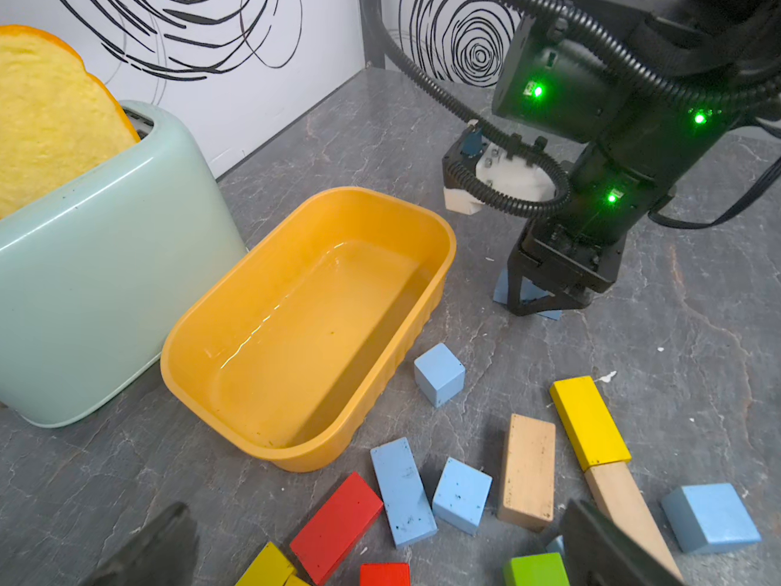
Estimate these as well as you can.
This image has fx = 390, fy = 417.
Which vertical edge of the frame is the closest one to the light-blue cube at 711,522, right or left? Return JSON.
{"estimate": "right"}
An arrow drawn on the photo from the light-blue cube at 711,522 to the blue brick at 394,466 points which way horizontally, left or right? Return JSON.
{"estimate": "left"}
